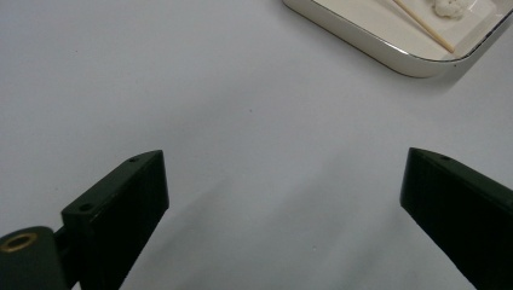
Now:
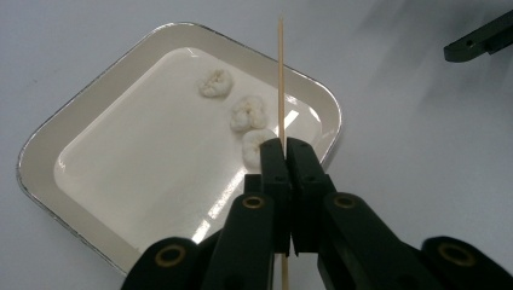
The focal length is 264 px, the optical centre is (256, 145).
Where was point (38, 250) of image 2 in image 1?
[276, 32]
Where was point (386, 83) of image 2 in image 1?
out of view
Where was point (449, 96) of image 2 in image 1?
out of view
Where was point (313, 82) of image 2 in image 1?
out of view
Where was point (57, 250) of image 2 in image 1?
[290, 34]
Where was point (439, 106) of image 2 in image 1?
out of view
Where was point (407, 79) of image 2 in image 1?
out of view
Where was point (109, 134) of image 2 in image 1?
out of view
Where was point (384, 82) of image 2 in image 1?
out of view
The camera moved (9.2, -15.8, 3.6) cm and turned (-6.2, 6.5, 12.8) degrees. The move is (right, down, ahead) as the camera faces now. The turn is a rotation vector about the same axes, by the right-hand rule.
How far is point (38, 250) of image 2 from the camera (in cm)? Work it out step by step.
In image 1: (276, 32)
Lens distortion: small
With the camera's turn undone = (276, 32) rotated by (6.2, -6.5, -12.8) degrees = (216, -2)
Disparity in y = -2 - 250 = -252 px
Pixels from centre = -2 - 145 = -147 px
Depth = (focal length * move down - pixels from centre * move ahead) / disparity = (264 * (-15.8) - (-147) * 3.6) / (-252) = (-4171.2 - (-529.2)) / (-252) = -3642 / (-252) = 14.5 cm
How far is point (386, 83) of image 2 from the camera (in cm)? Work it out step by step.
In image 1: out of view, so can't triangulate
Depth by eye: about 19.6 cm
